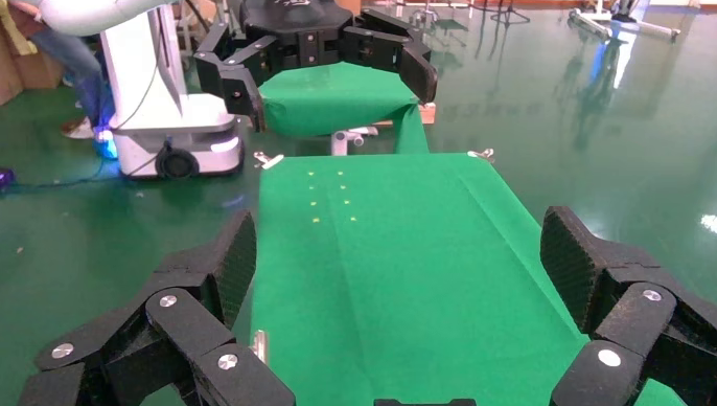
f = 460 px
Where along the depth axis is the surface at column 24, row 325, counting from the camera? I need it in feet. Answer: 4 feet
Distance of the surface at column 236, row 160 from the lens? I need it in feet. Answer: 7 feet
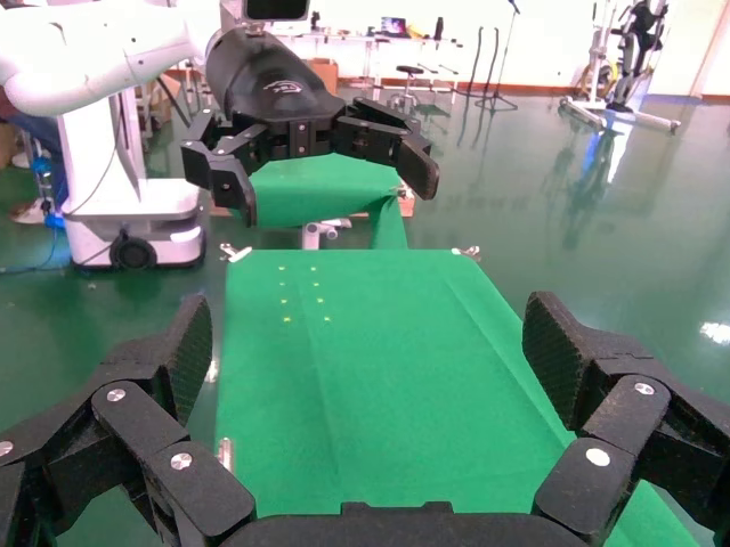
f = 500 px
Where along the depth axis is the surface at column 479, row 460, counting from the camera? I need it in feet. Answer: 2 feet
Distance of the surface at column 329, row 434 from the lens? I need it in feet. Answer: 2 feet
